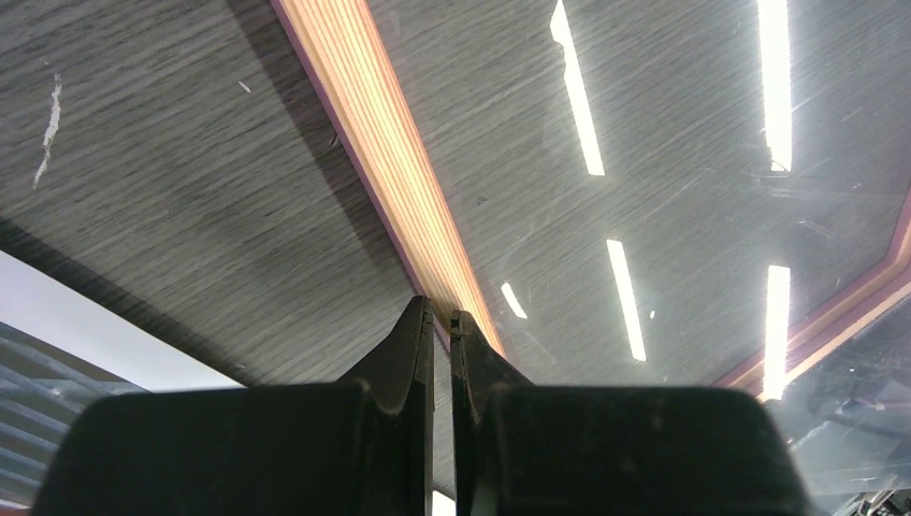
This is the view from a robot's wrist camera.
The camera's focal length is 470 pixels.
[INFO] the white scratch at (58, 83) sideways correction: 8.2 centimetres to the left
